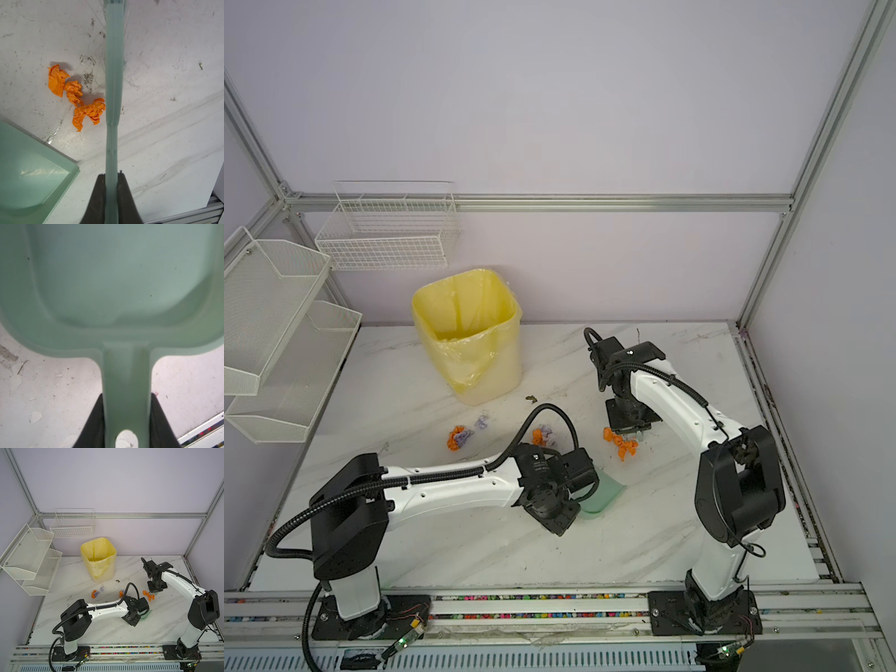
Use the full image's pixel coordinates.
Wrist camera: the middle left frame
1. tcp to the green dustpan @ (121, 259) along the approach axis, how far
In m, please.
Approx. 0.045 meters.
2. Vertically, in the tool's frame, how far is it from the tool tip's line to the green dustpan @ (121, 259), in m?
Looks like 0.077 meters up.
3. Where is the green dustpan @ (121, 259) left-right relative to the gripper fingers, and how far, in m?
0.003 meters left or so.
